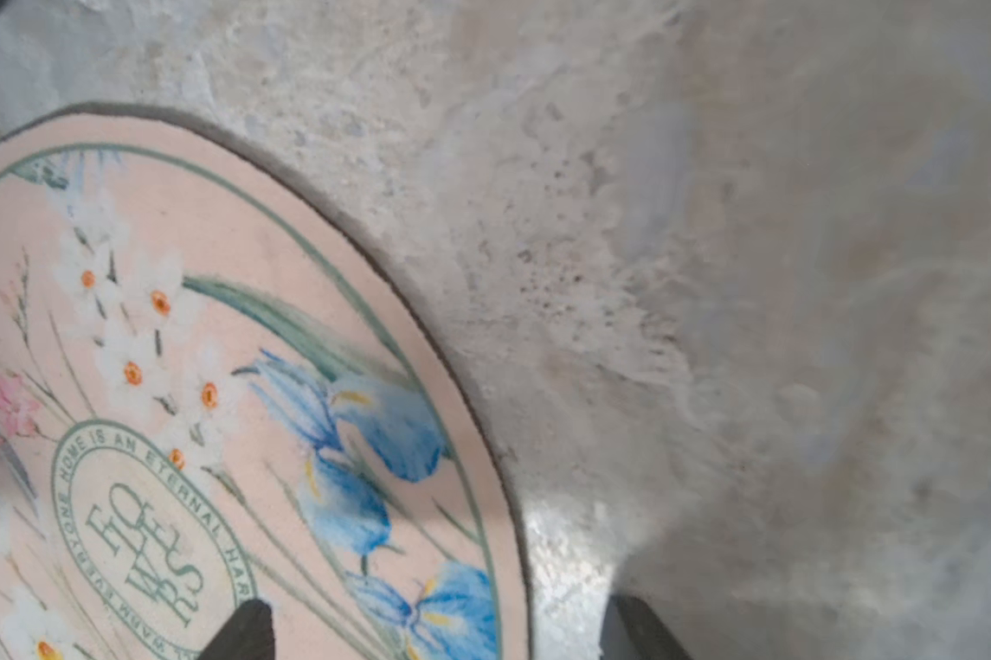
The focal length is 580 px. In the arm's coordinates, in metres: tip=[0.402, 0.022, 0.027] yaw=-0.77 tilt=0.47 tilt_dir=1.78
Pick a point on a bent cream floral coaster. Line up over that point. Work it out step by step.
Bent cream floral coaster: at (198, 425)
Where the gripper would land: (468, 570)
Error right in the image: about -0.061 m
Error up in the image: about 0.014 m
Image right, in the arm's axes = (cos(yaw), sin(yaw)) = (cos(-0.77), sin(-0.77)) = (0.718, -0.696)
Image up, in the arm's axes = (-sin(yaw), cos(yaw)) = (0.696, 0.718)
Move = error right * image right + error up * image up = -0.061 * (0.718, -0.696) + 0.014 * (0.696, 0.718) = (-0.034, 0.053) m
Target = tip + move = (0.402, 0.022) + (-0.034, 0.053) = (0.368, 0.075) m
Distance to move = sqrt((-0.034)^2 + 0.053^2) = 0.063 m
Lined up before moving (within 0.02 m)? 0.063 >= 0.02, so no
